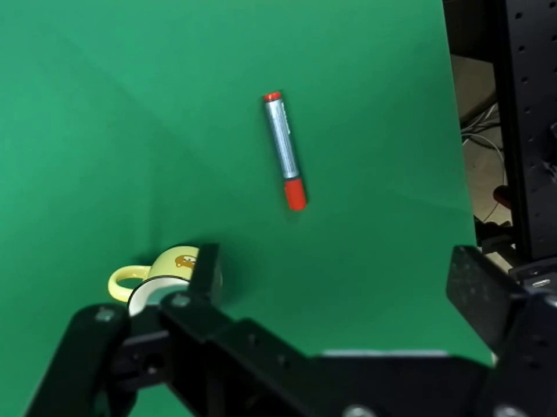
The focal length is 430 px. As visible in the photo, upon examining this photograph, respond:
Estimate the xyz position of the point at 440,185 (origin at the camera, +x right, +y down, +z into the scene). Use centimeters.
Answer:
(17.5, -2.5, 47.4)

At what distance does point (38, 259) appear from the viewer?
0.51 meters

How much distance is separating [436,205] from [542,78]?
157 millimetres

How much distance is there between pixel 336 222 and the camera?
1.604 feet

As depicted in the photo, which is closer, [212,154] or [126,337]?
[126,337]

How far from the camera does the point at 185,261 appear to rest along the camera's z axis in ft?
1.49

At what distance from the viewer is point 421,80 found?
0.43 meters

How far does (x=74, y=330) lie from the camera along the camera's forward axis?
99 mm

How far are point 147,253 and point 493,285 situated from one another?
437 mm

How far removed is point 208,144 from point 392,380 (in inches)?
15.61

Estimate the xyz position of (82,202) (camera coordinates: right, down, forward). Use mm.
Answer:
(-229, -6, 485)

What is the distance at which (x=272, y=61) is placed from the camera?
1.405ft

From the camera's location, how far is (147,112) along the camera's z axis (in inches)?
17.59

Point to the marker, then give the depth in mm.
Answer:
[283, 144], 442 mm

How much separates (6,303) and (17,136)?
9.03 inches

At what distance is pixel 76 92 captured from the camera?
440 mm

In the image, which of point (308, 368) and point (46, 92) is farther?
point (46, 92)

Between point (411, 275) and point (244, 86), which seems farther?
point (411, 275)
